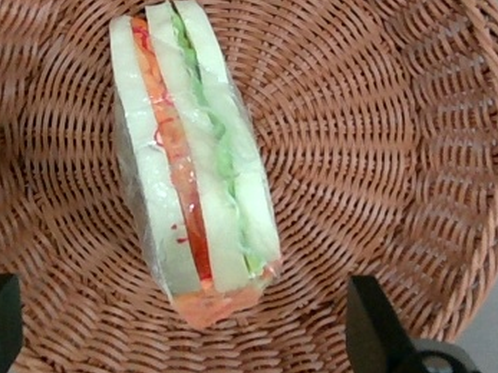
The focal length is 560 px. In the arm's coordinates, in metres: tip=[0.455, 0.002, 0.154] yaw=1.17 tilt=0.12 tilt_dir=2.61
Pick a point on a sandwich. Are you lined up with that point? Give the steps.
Sandwich: pixel (191, 172)
Going straight down, the gripper lands at: (194, 242)
Gap right in the picture ≈ -0.001 m
Gap up in the picture ≈ 0.023 m
Picture right, in the arm's axes = (cos(yaw), sin(yaw)) = (cos(1.17), sin(1.17)) = (0.390, 0.921)
Picture up, in the arm's axes = (-sin(yaw), cos(yaw)) = (-0.921, 0.390)
Move = gap right × picture right + gap up × picture up = -0.001 × (0.390, 0.921) + 0.023 × (-0.921, 0.390) = (-0.022, 0.008) m
Target = tip + move = (0.455, 0.002) + (-0.022, 0.008) = (0.433, 0.010) m
Distance to move = √((-0.022)² + 0.008²) = 0.023 m
Lined up (within 0.02 m)? 0.023 ≥ 0.02, so no
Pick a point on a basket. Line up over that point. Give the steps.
Basket: pixel (414, 42)
Going straight down, the gripper lands at: (194, 242)
Gap right in the picture ≈ 0.112 m
Gap up in the picture ≈ 0.078 m
Picture right, in the arm's axes = (cos(yaw), sin(yaw)) = (cos(1.17), sin(1.17)) = (0.390, 0.921)
Picture up, in the arm's axes = (-sin(yaw), cos(yaw)) = (-0.921, 0.390)
Move = gap right × picture right + gap up × picture up = 0.112 × (0.390, 0.921) + 0.078 × (-0.921, 0.390) = (-0.028, 0.134) m
Target = tip + move = (0.455, 0.002) + (-0.028, 0.134) = (0.427, 0.136) m
Distance to move = √((-0.028)² + 0.134²) = 0.137 m
Lined up before the move (within 0.02 m)? 0.137 ≥ 0.02, so no
